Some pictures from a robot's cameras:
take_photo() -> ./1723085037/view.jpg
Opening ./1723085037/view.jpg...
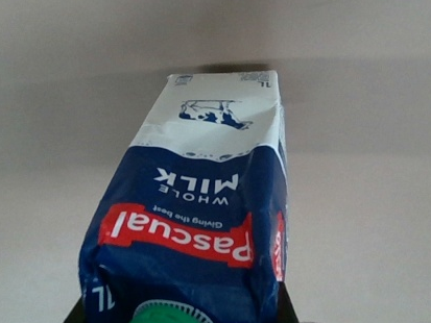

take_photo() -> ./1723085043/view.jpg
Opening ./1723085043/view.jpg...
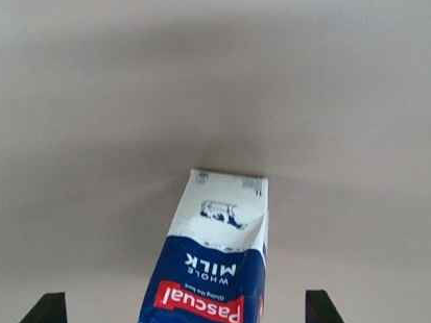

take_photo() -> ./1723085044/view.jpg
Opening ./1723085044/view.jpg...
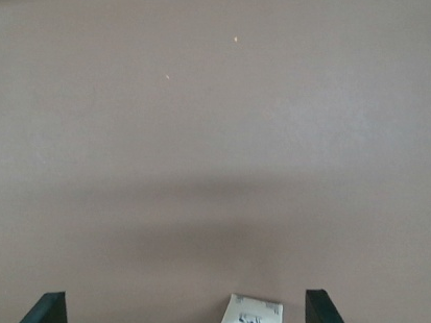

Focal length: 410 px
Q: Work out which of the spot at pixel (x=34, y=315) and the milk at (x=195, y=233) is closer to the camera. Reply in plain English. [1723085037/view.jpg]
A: Looks like the milk at (x=195, y=233).
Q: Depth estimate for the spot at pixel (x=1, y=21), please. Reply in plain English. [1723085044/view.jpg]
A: It's roughly 0.645 m from the lens.
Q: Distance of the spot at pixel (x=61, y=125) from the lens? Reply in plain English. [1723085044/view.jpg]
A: Maybe 0.631 m.
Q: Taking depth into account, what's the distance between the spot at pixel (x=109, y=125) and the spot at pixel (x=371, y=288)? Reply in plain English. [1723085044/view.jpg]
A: Around 0.447 m, point to point.
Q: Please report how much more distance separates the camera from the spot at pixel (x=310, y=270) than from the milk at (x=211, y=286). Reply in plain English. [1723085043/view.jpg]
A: The spot at pixel (x=310, y=270) is 0.165 m farther back.
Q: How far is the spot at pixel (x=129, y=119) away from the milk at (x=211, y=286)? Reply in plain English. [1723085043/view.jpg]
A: Straight line: 0.188 m.
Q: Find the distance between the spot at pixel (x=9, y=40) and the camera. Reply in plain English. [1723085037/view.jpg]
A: Approximately 0.302 m.
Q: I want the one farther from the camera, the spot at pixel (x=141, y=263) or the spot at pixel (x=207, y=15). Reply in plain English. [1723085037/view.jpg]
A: The spot at pixel (x=207, y=15) sits farther back.
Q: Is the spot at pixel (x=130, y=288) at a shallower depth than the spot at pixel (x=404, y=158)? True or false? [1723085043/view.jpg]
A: False.
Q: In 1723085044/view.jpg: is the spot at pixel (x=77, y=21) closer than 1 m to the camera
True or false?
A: True.
